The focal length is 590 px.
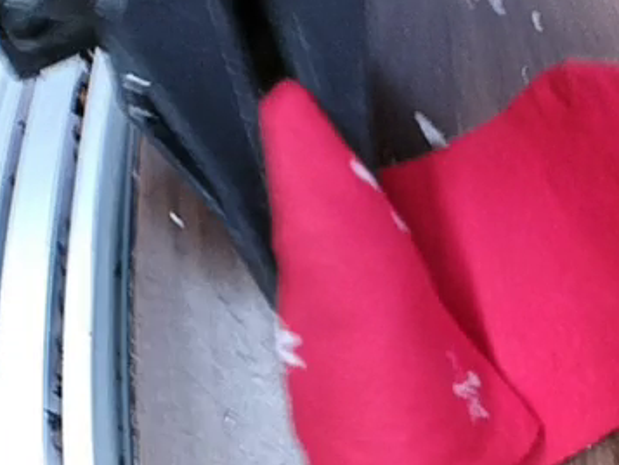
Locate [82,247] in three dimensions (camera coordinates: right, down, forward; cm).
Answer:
(-7.3, 0.3, 18.1)

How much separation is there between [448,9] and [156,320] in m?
0.136

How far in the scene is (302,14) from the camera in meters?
0.111

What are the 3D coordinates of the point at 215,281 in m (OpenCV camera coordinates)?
(-0.026, 0.013, 0.161)

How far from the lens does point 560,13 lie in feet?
0.573

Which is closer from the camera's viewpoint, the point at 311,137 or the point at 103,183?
the point at 311,137

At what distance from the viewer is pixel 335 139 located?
0.111 m

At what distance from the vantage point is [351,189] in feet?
0.352

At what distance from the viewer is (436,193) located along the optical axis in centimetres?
14.2

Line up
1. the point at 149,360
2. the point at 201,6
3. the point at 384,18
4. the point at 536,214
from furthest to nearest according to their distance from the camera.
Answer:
the point at 384,18
the point at 149,360
the point at 536,214
the point at 201,6

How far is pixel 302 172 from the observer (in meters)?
0.108

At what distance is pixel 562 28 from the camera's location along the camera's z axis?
0.563 feet

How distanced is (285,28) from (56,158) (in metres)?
0.129

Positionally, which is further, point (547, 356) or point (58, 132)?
point (58, 132)

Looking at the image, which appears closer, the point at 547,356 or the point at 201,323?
the point at 547,356

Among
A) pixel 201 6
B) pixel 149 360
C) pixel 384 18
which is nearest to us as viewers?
pixel 201 6

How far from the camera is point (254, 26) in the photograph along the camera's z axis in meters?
0.120

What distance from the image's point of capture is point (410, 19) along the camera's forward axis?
18.8 centimetres

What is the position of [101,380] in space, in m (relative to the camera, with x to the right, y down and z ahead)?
(-0.061, 0.041, 0.160)

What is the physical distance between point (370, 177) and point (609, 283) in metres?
0.060

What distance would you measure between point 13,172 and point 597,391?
8.32 inches

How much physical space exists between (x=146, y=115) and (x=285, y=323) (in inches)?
2.72

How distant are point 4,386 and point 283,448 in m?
0.096
